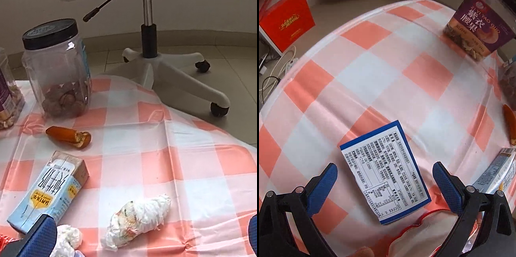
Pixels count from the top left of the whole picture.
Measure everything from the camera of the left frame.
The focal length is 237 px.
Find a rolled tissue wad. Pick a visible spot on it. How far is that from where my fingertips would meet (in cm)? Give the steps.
Where the fingertips would meet: pixel (155, 216), depth ~ 12.9 cm
Rolled tissue wad: pixel (140, 221), depth ~ 24.3 cm
Ahead = object depth - fingertip depth = 24.3 - 12.9 = 11.4 cm
Right of the fingertips ~ -1.6 cm
Down from the fingertips ~ 3.7 cm
Total distance = sqrt(ahead**2 + right**2 + down**2) = sqrt(11.4**2 + (-1.6)**2 + 3.7**2) = 12.1 cm
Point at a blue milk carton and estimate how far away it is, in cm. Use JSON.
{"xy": [50, 196], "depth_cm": 26.0}
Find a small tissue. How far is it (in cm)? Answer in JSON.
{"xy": [65, 246], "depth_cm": 20.5}
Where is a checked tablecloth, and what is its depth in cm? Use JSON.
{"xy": [192, 169], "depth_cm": 31.8}
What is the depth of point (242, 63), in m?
1.071
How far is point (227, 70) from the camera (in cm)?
101.3
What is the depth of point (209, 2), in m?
1.043
